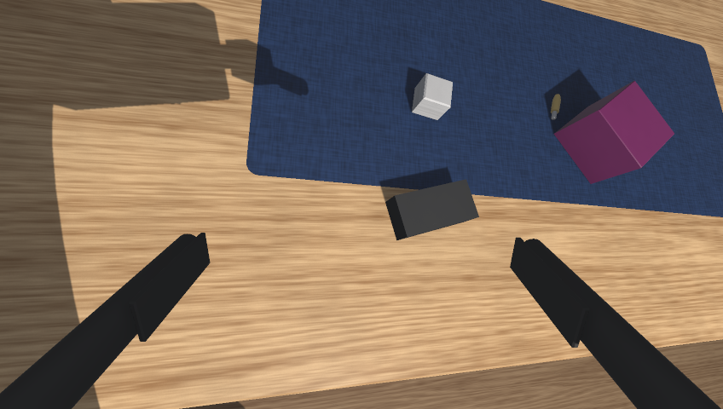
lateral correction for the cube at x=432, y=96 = right
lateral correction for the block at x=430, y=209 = right
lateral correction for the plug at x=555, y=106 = right
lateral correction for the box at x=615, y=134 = right
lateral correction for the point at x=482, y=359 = right
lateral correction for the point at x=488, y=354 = right
